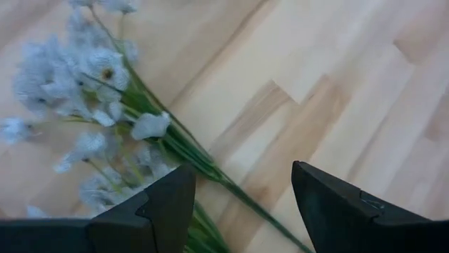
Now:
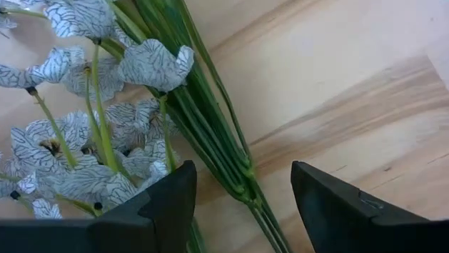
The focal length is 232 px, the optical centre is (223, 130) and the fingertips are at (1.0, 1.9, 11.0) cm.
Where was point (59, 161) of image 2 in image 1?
[109, 195]
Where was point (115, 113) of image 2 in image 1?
[128, 160]
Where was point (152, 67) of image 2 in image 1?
[151, 125]
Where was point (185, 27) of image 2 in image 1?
[154, 103]
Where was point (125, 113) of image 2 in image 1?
[133, 157]
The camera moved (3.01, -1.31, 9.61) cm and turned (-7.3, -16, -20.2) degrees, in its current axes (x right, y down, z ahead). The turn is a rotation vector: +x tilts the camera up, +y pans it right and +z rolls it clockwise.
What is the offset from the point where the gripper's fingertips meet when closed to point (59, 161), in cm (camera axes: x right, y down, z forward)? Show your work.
In image 1: (109, 195)
Lens distortion: small
With the camera's turn undone = (109, 195) rotated by (7.3, 16, 20.2) degrees = (173, 132)
Parallax in x = 173 − 59 = 114 px
Pixels from centre = 173 − 223 = -50 px
Depth = (focal length × move right − pixels from centre × move ahead) / parallax = (232 × 3.01 − (-50) × 9.61) / 114 = (698.32 − (-480.5)) / 114 = 1178.82 / 114 = 10.3 cm
Right of the camera = (x − centre x) × depth / focal length = (59 − 223) × 10.3 / 232 = -7.3 cm
Down from the camera = (y − centre y) × depth / focal length = (161 − 130) × 10.3 / 232 = 1.4 cm
From the fingertips = (right, down, depth) − fingertips = (-7.3, 1.4, 10.3) − (1.0, 1.9, 11.0) = (-8.3, -0.5, -0.7) cm
Between the fingers? no
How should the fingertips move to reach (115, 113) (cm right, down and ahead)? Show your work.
In image 1: (128, 160)
Lens distortion: small
With the camera's turn undone = (128, 160) rotated by (7.3, 16, 20.2) degrees = (197, 108)
Parallax in x = 197 − 115 = 82 px
Pixels from centre = 197 − 223 = -26 px
Depth = (focal length × move right − pixels from centre × move ahead) / parallax = (232 × 3.01 − (-26) × 9.61) / 82 = (698.32 − (-249.86)) / 82 = 948.18 / 82 = 11.6 cm
Right of the camera = (x − centre x) × depth / focal length = (115 − 223) × 11.6 / 232 = -5.4 cm
Down from the camera = (y − centre y) × depth / focal length = (113 − 130) × 11.6 / 232 = -0.8 cm
From the fingertips = (right, down, depth) − fingertips = (-5.4, -0.8, 11.6) − (1.0, 1.9, 11.0) = (-6.4, -2.7, 0.6) cm
Between the fingers? no
